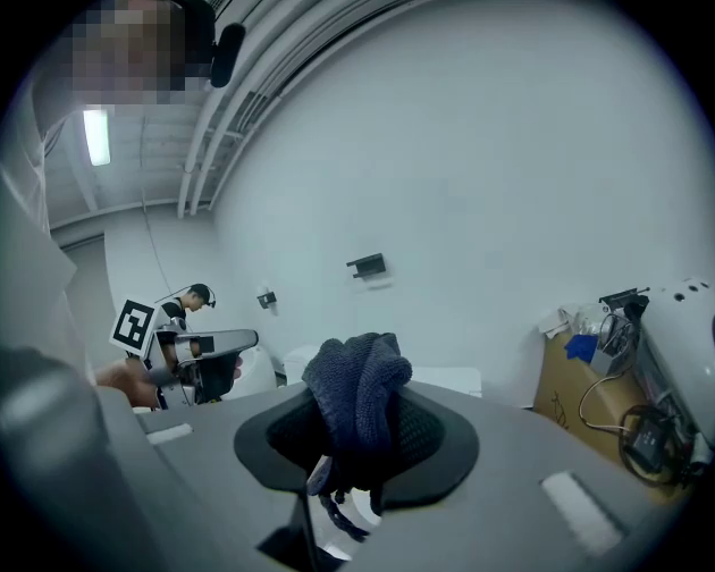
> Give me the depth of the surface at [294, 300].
137.9 centimetres
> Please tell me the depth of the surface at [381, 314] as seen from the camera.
97.7 centimetres
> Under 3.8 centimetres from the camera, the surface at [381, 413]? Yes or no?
no
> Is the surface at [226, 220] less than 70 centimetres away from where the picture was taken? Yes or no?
no
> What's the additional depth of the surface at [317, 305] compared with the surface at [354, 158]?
44.3 centimetres
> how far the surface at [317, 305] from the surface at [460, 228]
103.0 centimetres
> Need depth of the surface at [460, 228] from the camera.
65.1 centimetres
